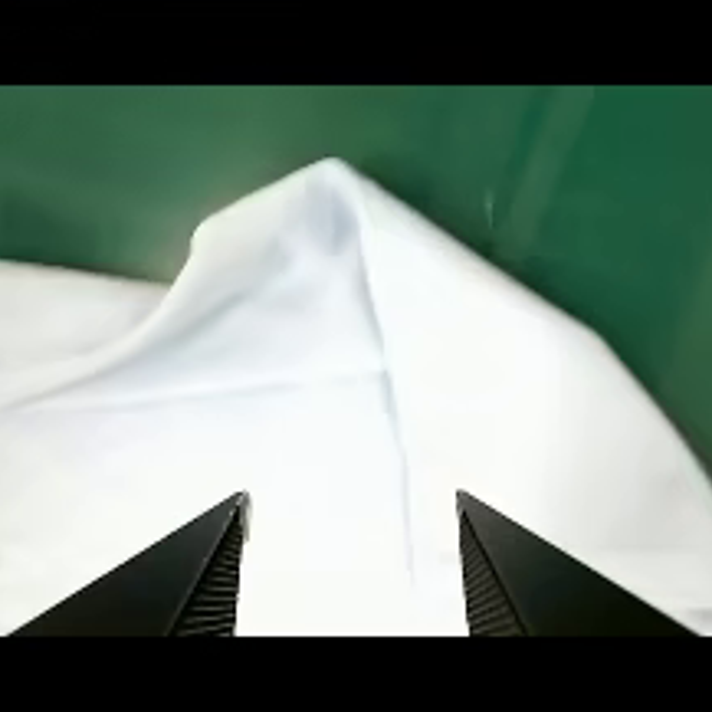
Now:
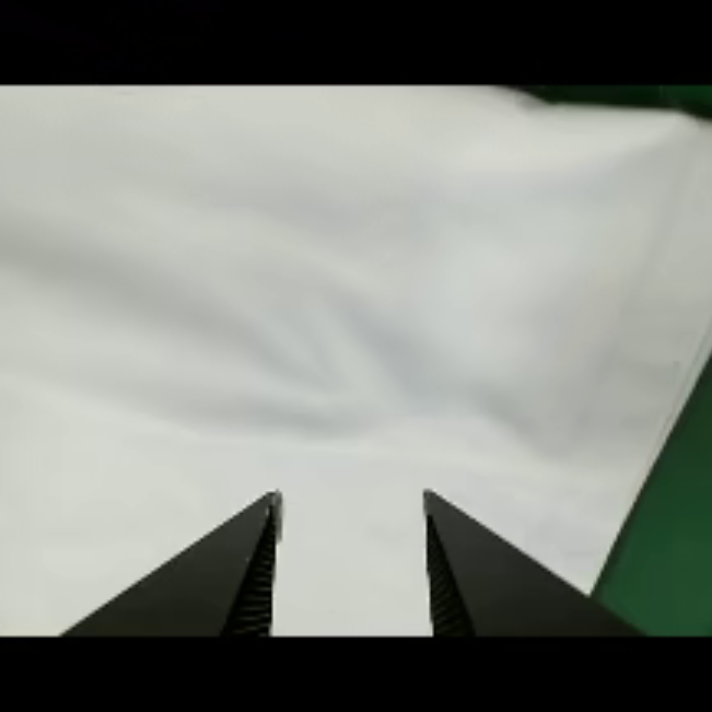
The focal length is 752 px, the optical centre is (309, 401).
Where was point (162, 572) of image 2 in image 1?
on the gripper
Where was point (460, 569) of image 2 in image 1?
on the gripper
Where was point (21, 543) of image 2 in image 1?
out of view
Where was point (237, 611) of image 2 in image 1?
on the gripper
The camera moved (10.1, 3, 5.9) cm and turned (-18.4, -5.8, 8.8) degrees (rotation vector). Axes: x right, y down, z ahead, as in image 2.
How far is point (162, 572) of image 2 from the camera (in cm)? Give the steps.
In image 1: it moves with the camera, so can't triangulate
Estimated depth ≈ 12.3 cm
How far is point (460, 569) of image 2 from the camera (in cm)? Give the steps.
In image 1: it moves with the camera, so can't triangulate
Estimated depth ≈ 14.4 cm
